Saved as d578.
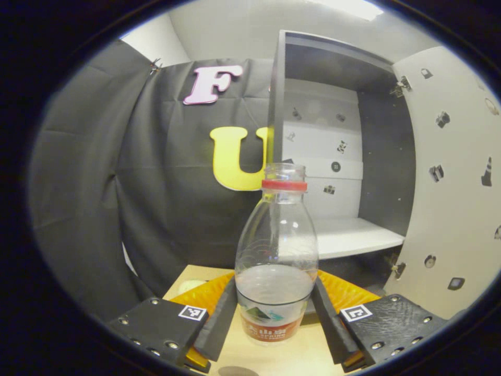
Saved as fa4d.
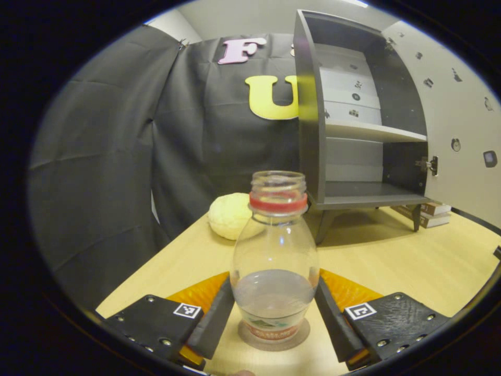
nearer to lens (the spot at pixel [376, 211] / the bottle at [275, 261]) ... bottle at [275, 261]
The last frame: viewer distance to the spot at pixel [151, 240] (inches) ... 28.3
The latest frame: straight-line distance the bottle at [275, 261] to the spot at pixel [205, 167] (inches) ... 29.3
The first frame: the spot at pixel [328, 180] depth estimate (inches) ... 22.3
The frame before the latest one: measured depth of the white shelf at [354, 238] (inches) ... 14.2
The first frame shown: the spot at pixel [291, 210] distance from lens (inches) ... 4.0
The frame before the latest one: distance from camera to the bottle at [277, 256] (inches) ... 3.8
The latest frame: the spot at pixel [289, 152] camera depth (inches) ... 28.5
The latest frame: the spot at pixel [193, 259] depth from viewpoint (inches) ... 14.7
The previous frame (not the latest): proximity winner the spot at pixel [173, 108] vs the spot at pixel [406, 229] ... spot at pixel [406, 229]
